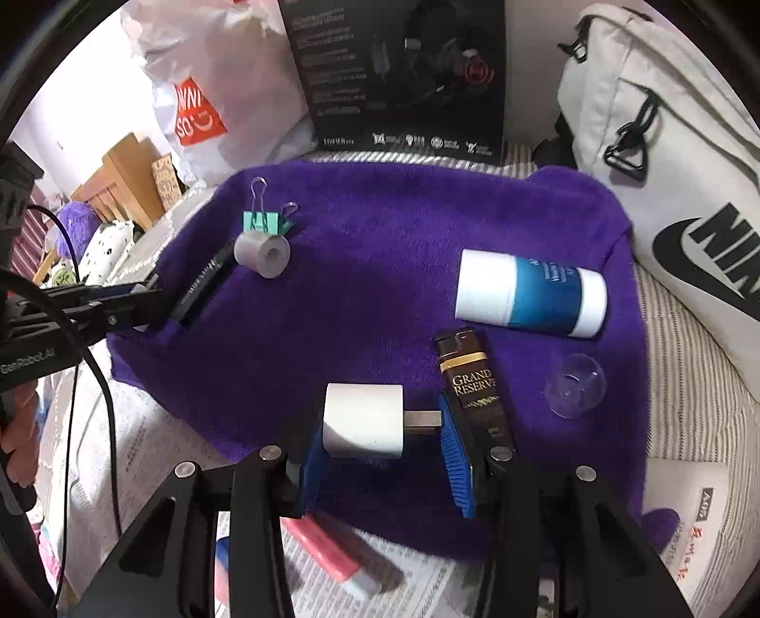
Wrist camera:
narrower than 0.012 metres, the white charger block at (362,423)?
no
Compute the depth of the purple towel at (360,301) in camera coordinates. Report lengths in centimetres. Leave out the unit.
16.9
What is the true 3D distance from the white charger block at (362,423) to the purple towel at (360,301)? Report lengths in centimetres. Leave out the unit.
8.7
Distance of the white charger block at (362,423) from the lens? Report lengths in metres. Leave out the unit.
0.097
